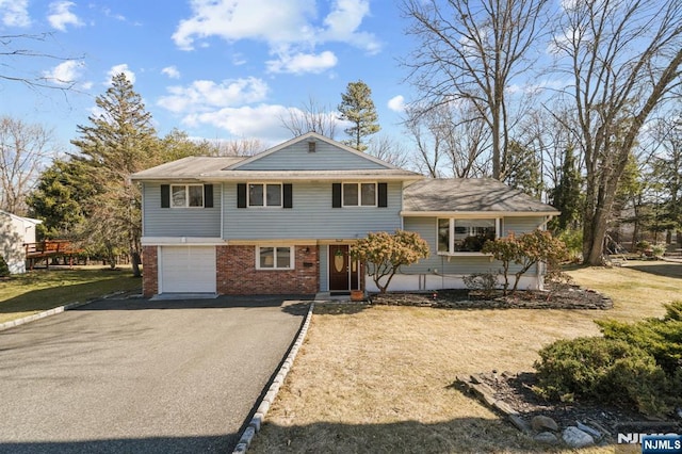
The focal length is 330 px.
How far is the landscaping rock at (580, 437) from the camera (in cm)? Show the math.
Edge pixels: (563, 430), (591, 445)
Physical size ~ 36.8 cm
Apparent size = sqrt((591 - 563)**2 + (445 - 430)**2) = 32 px
Distance from the camera = focal length * physical size / apparent size = 330 * 36.8 / 32 = 379.5 cm
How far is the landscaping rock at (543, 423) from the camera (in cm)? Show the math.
Edge pixels: (531, 423), (557, 423)
Physical size ~ 31.6 cm
Apparent size = 557 - 531 = 26 px
Distance from the camera = focal length * physical size / apparent size = 330 * 31.6 / 26 = 401.1 cm
